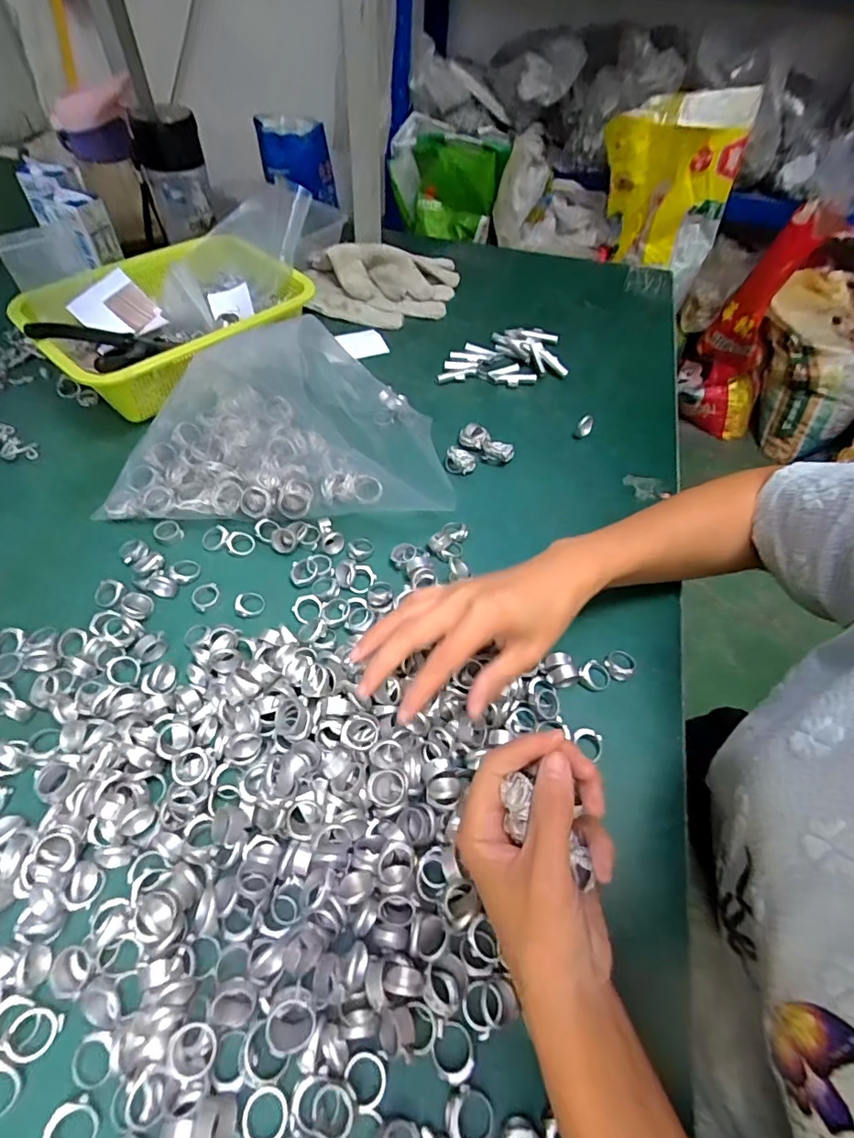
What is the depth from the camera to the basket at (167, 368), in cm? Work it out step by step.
Edges: (8, 318), (314, 290)
Actual span parallel to the image plane: about 33.7 cm
Span in the image = sqrt((314 - 8)^2 + (318 - 290)^2) = 307 px
Focal length: about 520 px
Depth = focal length * actual span / span in the image = 520 * 33.7 / 307 = 57.1 cm
